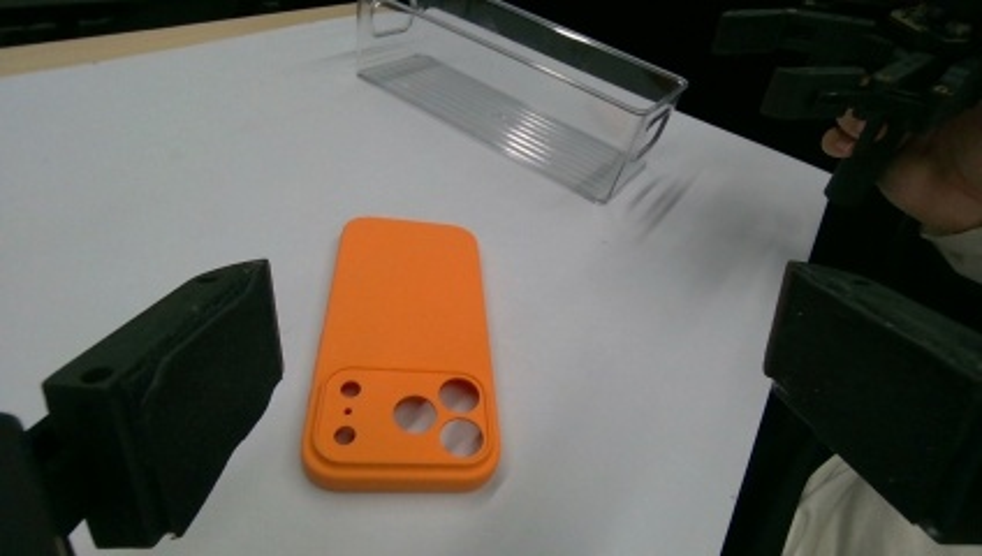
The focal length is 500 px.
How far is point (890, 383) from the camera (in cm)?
6.5
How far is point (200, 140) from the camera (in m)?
0.327
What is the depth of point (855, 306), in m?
0.070
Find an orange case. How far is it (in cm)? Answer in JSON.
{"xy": [399, 429], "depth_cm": 19.1}
